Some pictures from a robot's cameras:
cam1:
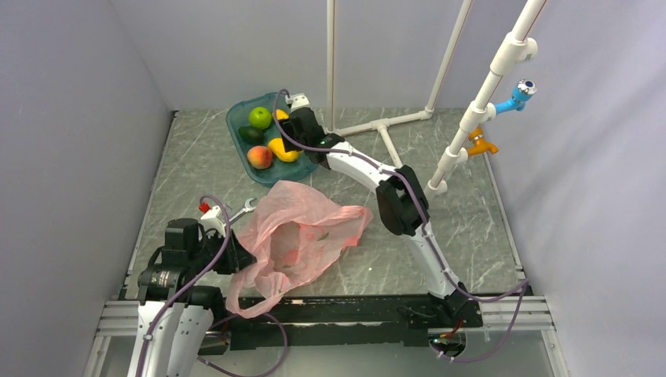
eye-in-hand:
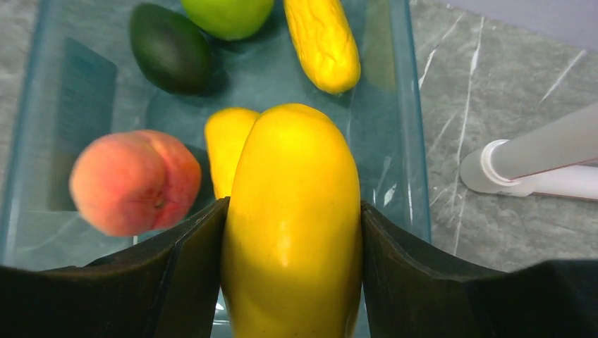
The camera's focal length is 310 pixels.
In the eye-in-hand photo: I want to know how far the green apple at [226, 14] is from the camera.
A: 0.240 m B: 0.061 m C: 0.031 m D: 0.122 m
A
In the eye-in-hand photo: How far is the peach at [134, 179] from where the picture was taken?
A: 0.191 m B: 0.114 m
A
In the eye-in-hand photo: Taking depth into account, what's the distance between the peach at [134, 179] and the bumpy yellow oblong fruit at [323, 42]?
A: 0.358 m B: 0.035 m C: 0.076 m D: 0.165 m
D
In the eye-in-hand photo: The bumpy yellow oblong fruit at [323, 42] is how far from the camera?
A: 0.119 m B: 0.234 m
B
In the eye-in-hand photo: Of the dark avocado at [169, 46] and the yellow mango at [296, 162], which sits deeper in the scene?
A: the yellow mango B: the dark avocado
B
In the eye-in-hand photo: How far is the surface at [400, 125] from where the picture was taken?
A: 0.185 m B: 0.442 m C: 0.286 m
A
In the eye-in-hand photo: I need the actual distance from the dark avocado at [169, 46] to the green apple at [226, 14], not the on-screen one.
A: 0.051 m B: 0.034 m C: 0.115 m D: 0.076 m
A
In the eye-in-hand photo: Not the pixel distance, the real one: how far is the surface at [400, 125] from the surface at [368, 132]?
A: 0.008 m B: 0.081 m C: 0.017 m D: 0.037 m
B
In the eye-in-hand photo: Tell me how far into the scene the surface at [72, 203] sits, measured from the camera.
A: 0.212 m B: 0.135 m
A
